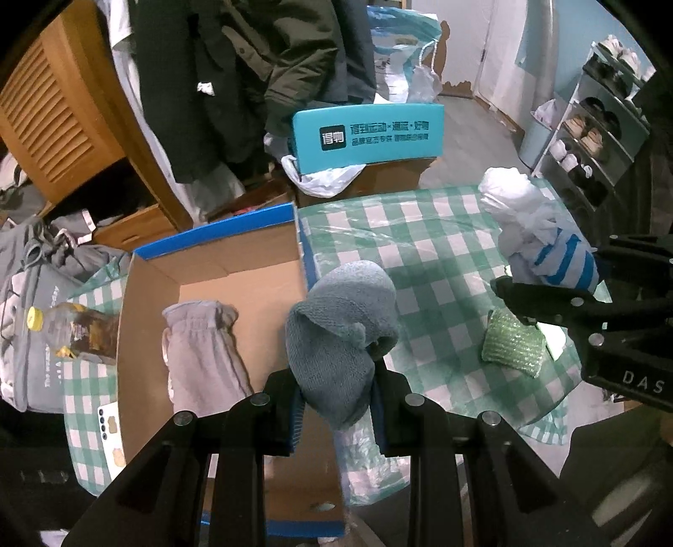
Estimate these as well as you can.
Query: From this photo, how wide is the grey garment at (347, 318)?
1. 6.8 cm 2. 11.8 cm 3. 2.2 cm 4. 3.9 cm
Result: 4.
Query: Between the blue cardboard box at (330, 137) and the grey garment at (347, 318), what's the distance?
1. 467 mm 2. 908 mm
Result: 1.
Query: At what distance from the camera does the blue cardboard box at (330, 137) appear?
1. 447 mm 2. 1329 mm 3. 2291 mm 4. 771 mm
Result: 1.
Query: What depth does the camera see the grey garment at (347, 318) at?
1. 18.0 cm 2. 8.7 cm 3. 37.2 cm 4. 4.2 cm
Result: 2.
